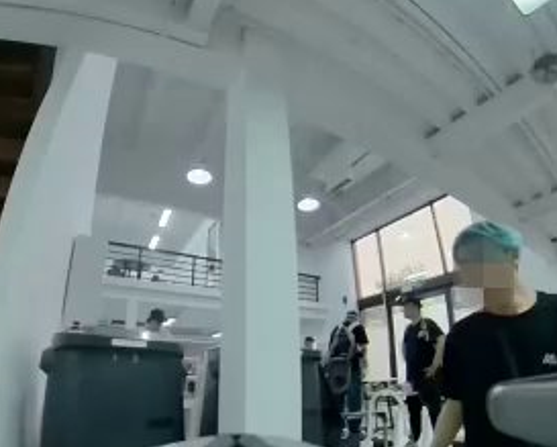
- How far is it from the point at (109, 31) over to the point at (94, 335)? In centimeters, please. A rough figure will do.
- Straight line: 131 centimeters.
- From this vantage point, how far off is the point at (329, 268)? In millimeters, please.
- It's 5966 millimeters away.
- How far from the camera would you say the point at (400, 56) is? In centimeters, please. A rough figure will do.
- 168 centimeters, roughly.
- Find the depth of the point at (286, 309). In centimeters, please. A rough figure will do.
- Around 100 centimeters.
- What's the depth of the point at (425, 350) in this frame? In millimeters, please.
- The camera is 2533 millimeters from the point at (425, 350).
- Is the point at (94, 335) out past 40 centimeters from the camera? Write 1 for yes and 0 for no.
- 1
